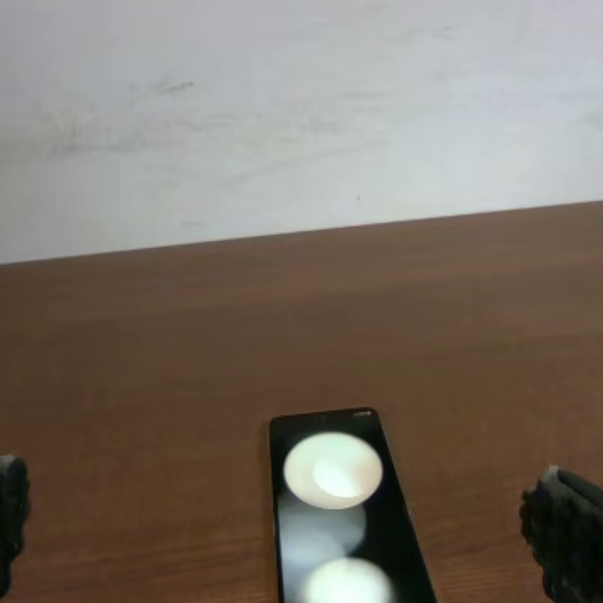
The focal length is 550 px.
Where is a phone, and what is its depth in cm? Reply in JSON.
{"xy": [349, 553], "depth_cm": 27.2}
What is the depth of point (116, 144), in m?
0.57
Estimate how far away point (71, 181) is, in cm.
58.7
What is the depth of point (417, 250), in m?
0.57
